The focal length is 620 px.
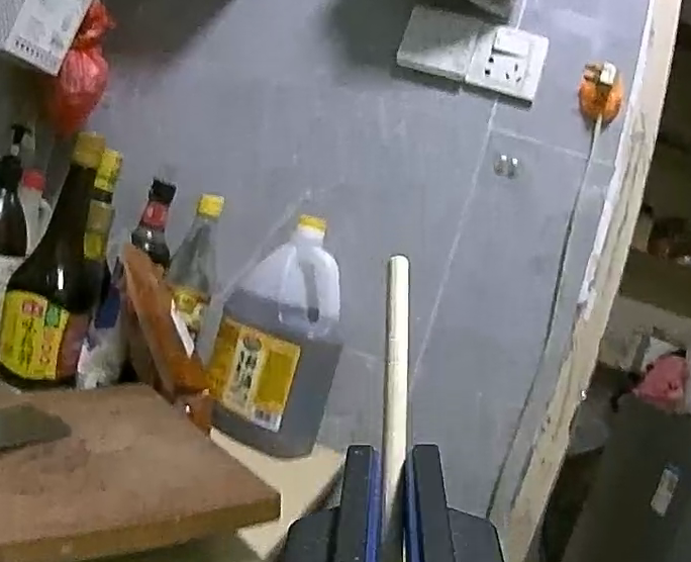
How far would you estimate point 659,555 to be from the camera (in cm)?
98.9

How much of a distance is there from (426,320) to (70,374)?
0.400 meters

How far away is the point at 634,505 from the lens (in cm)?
116.7

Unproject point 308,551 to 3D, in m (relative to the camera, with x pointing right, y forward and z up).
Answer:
(-0.006, 0.090, -0.042)

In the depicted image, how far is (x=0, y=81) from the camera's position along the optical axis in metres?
0.671

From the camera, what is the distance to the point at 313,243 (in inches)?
26.33

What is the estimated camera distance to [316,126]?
739 mm

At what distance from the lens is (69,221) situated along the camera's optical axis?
58.9 centimetres

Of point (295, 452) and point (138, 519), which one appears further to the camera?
point (295, 452)

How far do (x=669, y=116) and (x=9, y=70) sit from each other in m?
1.969

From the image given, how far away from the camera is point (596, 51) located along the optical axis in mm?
679

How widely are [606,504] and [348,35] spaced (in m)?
1.196

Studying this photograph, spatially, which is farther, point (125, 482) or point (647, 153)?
point (647, 153)

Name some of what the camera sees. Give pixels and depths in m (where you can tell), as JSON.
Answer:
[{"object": "wooden cutting board", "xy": [59, 512], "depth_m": 0.321}, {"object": "pale wooden chopstick", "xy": [394, 331]}]

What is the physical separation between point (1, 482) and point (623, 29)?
79.3 centimetres

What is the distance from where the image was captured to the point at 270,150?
750 millimetres

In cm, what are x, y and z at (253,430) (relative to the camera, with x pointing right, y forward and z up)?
(-9.9, 63.9, -15.7)

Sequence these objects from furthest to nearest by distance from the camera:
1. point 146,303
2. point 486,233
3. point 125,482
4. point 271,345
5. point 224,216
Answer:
1. point 224,216
2. point 486,233
3. point 271,345
4. point 146,303
5. point 125,482
